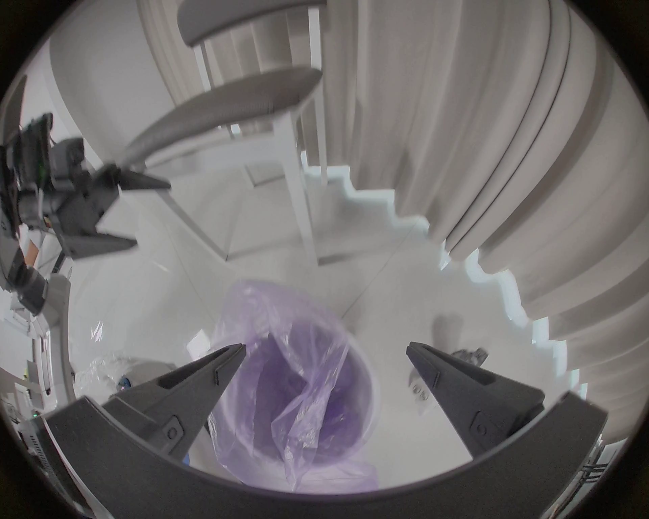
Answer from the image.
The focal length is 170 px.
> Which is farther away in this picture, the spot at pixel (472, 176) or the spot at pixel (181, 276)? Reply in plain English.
Looks like the spot at pixel (181, 276).
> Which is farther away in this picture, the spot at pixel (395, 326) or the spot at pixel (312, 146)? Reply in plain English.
Looks like the spot at pixel (312, 146).
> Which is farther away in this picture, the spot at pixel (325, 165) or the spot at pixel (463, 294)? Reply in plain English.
Looks like the spot at pixel (325, 165).
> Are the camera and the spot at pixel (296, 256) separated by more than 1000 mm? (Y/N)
N
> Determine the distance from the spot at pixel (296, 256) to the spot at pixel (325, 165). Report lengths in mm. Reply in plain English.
approx 375 mm
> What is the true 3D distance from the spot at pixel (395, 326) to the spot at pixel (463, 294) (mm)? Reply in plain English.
Looks like 260 mm.
